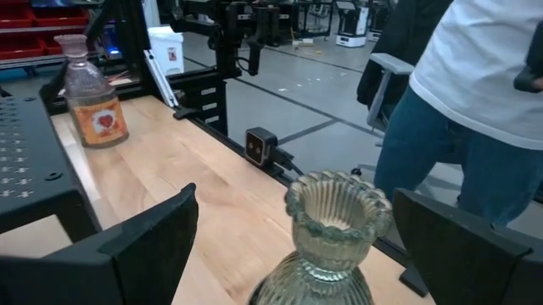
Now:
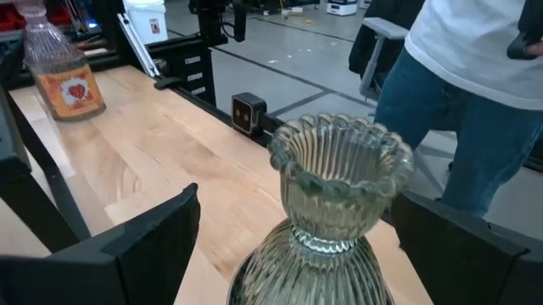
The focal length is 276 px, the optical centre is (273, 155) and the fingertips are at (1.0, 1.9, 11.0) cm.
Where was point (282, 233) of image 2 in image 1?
[291, 263]
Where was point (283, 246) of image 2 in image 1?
[292, 274]
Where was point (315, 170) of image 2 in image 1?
[319, 214]
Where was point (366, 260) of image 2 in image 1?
[359, 289]
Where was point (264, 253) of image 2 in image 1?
[275, 280]
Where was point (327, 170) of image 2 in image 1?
[328, 214]
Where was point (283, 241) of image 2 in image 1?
[292, 270]
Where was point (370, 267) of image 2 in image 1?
[362, 295]
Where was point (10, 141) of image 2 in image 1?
[69, 175]
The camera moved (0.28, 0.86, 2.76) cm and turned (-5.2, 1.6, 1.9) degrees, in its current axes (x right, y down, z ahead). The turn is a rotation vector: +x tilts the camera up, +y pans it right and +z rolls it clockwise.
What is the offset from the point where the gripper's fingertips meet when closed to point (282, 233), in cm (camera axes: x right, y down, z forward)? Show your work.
In image 1: (291, 263)
Lens distortion: small
Corrected for the turn = (291, 263) rotated by (5.2, -1.6, -1.9) degrees = (286, 234)
Disparity in x = 286 - 282 = 4 px, too small to triangulate
Depth ≈ 9.7 cm
Right of the camera = (x - centre x) · depth / focal length = (282 - 273) · 9.7 / 276 = 0.3 cm
Down from the camera = (y - centre y) · depth / focal length = (233 - 155) · 9.7 / 276 = 2.7 cm
From the fingertips = (right, down, depth) - fingertips = (0.3, 2.7, 9.7) - (1.0, 1.9, 11.0) = (-0.7, 0.8, -1.3) cm
Is that point where the fingertips would close? yes
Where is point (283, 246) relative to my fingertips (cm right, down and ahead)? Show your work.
In image 1: (292, 274)
Lens distortion: small
Corrected for the turn = (292, 274) rotated by (5.2, -1.6, -1.9) degrees = (287, 245)
Disparity in x = 287 - 283 = 4 px, too small to triangulate
Depth ≈ 9.3 cm
Right of the camera = (x - centre x) · depth / focal length = (283 - 273) · 9.3 / 276 = 0.3 cm
Down from the camera = (y - centre y) · depth / focal length = (246 - 155) · 9.3 / 276 = 3.1 cm
From the fingertips = (right, down, depth) - fingertips = (0.3, 3.1, 9.3) - (1.0, 1.9, 11.0) = (-0.7, 1.2, -1.7) cm
Is that point where the fingertips would close? yes
